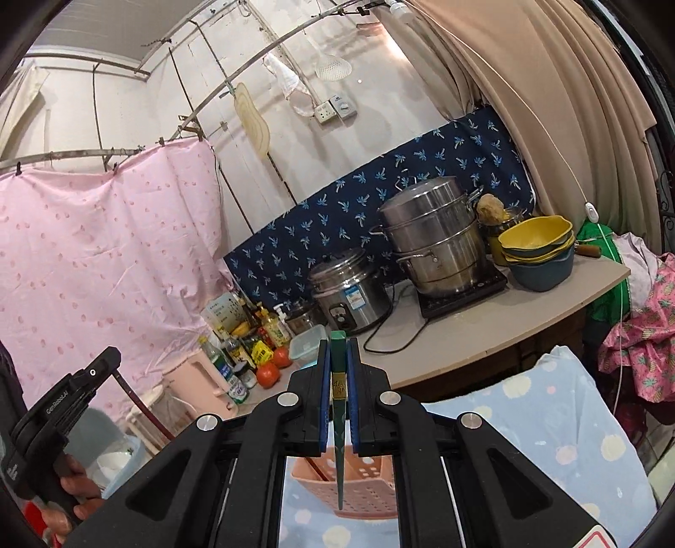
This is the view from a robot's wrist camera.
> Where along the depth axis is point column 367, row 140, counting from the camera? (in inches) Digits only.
40.8
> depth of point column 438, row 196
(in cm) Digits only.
62.3
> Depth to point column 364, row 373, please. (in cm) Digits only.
9.1
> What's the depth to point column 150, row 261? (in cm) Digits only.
87.1
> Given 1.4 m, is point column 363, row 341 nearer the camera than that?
Yes
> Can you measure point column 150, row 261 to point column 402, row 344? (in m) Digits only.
1.002
